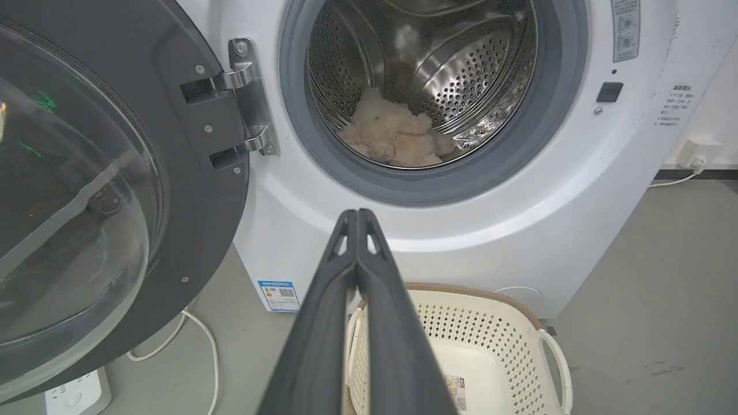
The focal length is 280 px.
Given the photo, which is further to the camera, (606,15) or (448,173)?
(448,173)

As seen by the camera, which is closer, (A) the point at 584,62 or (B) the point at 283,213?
(A) the point at 584,62

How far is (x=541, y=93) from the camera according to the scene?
345mm

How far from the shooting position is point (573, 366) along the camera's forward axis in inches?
21.62

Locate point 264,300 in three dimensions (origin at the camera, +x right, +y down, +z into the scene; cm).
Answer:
(-21.8, 17.6, 61.2)

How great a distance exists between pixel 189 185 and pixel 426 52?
602mm

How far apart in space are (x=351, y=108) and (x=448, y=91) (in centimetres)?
24.6

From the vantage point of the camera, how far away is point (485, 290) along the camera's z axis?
1.736 ft

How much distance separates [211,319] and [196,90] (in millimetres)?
563

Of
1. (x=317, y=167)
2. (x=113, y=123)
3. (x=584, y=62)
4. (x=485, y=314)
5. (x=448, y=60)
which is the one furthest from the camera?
(x=448, y=60)

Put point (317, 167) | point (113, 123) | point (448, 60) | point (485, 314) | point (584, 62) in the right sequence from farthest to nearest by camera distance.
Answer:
point (448, 60) > point (485, 314) > point (317, 167) > point (584, 62) > point (113, 123)

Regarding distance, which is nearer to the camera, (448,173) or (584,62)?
(584,62)

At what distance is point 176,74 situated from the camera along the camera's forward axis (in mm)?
266

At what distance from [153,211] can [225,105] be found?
13.8 centimetres

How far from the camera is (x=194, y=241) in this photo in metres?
0.351

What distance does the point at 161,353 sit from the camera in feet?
2.009

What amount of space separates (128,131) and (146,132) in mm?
14

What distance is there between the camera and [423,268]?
0.499 metres

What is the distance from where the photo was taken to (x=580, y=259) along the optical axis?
0.466 m

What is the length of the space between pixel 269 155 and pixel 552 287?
1.779 ft

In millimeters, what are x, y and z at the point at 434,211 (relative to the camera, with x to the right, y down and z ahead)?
(107, -11, 446)

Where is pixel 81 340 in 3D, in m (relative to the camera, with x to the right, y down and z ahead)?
(-0.266, 0.114, 0.254)

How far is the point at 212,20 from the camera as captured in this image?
296 millimetres
